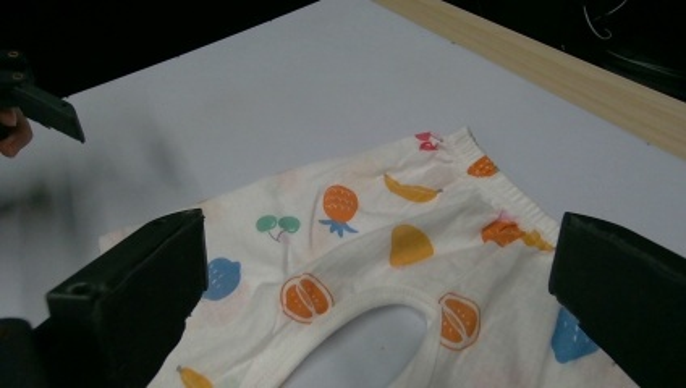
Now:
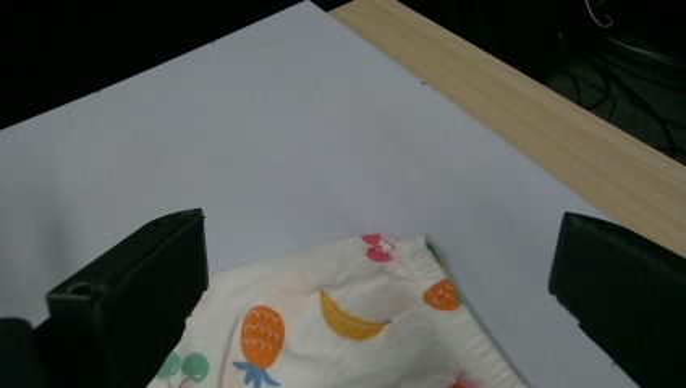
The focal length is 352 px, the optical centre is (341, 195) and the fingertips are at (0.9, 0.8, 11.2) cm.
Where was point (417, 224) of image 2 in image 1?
[458, 122]
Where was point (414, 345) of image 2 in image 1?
[462, 201]
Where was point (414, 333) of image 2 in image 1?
[462, 194]
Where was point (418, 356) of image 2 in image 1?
[466, 205]
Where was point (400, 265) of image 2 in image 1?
[447, 153]
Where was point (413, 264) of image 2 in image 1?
[458, 149]
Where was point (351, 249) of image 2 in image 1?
[407, 145]
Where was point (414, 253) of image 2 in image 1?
[459, 139]
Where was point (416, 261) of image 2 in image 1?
[460, 146]
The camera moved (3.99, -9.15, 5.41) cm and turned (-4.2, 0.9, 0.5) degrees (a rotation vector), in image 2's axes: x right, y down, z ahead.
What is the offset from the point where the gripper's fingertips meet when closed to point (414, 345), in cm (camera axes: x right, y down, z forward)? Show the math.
Same point in image 1: (462, 201)
Lens distortion: small
With the camera's turn undone = (462, 201) rotated by (4.2, -0.9, -0.5) degrees = (456, 174)
Shift in y = 174 - 345 = -171 px
Pixels from centre = 174 - 195 = -21 px
Depth = (focal length × move down - pixels from centre × move ahead) / shift = (352 × (-9.15) - (-21) × 5.41) / (-171) = (-3220.8 - (-113.61)) / (-171) = -3107.19 / (-171) = 18.2 cm
Right of the camera = (x - centre x) × depth / focal length = (414 - 341) × 18.2 / 352 = 3.8 cm
Down from the camera = (y - centre y) × depth / focal length = (345 - 195) × 18.2 / 352 = 7.8 cm
Offset = (right, down, depth) - fingertips = (3.8, 7.8, 18.2) - (0.9, 0.8, 11.2) = (2.9, 7.0, 7.0) cm
If I closed now, would that point be between the fingertips? no
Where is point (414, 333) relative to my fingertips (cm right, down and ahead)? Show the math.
Same point in image 1: (462, 194)
Lens distortion: small
With the camera's turn undone = (462, 194) rotated by (4.2, -0.9, -0.5) degrees = (456, 167)
Shift in y = 167 - 333 = -166 px
Pixels from centre = 167 - 195 = -28 px
Depth = (focal length × move down - pixels from centre × move ahead) / shift = (352 × (-9.15) - (-28) × 5.41) / (-166) = (-3220.8 - (-151.48)) / (-166) = -3069.32 / (-166) = 18.5 cm
Right of the camera = (x - centre x) × depth / focal length = (414 - 341) × 18.5 / 352 = 3.8 cm
Down from the camera = (y - centre y) × depth / focal length = (333 - 195) × 18.5 / 352 = 7.3 cm
Offset = (right, down, depth) - fingertips = (3.8, 7.3, 18.5) - (0.9, 0.8, 11.2) = (2.9, 6.5, 7.3) cm
If I closed now, would that point be between the fingertips? no
